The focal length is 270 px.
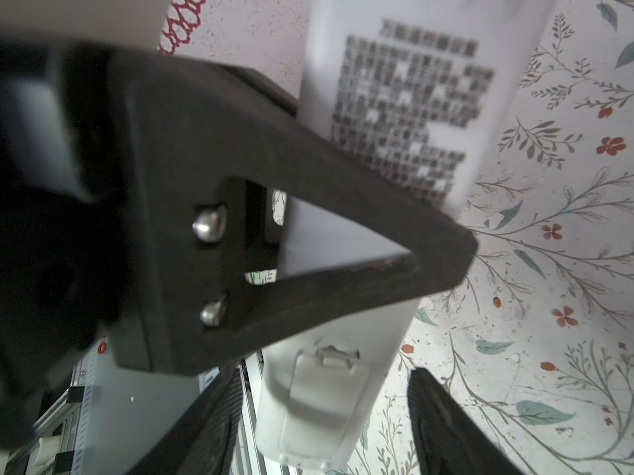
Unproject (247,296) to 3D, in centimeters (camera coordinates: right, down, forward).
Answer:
(-1.9, 1.5, 7.2)

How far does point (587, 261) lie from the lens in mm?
191

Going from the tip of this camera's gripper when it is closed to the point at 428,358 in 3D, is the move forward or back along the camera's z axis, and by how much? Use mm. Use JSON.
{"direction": "forward", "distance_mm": 136}

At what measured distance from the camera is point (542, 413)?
0.180 metres

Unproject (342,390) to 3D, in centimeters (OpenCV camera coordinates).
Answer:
(0.9, 5.1, 9.6)

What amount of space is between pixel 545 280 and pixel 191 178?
0.256 metres

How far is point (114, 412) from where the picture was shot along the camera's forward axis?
492mm

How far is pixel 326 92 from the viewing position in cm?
5.7

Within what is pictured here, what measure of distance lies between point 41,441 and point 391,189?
35.67 inches

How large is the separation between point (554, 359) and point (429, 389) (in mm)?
176

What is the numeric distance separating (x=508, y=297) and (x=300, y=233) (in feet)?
0.716

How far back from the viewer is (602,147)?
0.207m

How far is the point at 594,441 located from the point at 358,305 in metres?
0.214

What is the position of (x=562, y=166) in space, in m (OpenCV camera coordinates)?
(0.210, -0.057, 0.219)

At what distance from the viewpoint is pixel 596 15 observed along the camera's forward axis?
0.241 meters

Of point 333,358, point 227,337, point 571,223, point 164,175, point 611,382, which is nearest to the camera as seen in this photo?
point 164,175

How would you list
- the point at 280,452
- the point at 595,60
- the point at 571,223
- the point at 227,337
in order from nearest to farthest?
1. the point at 227,337
2. the point at 280,452
3. the point at 571,223
4. the point at 595,60

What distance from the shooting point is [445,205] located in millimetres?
65

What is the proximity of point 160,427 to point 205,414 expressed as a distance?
0.445 meters

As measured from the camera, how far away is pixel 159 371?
0.216 feet

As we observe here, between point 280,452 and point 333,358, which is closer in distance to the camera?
point 333,358

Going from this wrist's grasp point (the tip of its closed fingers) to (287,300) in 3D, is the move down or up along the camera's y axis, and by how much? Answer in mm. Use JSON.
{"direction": "up", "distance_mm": 33}

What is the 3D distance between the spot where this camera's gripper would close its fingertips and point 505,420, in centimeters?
18.1

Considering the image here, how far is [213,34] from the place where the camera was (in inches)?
17.72

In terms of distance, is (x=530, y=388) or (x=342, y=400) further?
(x=530, y=388)

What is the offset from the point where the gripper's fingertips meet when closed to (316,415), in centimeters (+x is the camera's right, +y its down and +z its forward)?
(-0.2, 1.6, 0.8)
